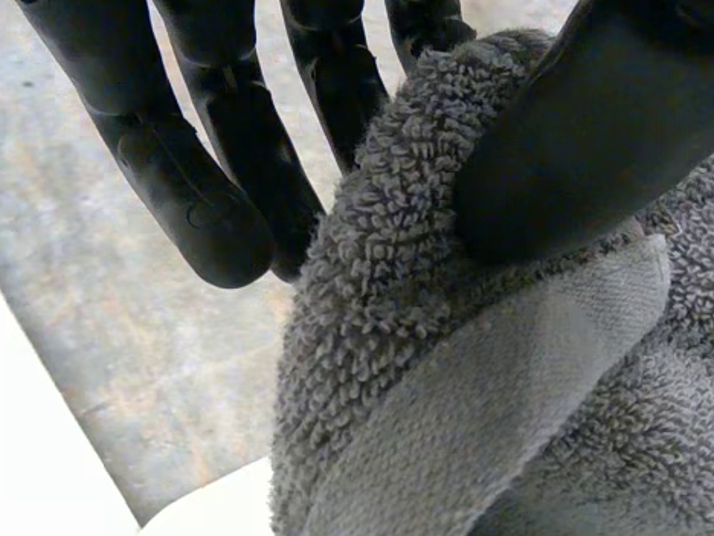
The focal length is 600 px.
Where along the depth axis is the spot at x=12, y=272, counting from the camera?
65.6 centimeters
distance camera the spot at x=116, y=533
63.7 centimeters
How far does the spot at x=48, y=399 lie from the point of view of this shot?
64.1 centimeters
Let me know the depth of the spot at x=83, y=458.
65.2 centimeters
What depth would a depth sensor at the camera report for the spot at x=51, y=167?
64.9 centimeters
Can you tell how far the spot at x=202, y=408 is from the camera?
69.4 centimeters
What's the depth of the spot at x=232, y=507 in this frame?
61.0 centimeters
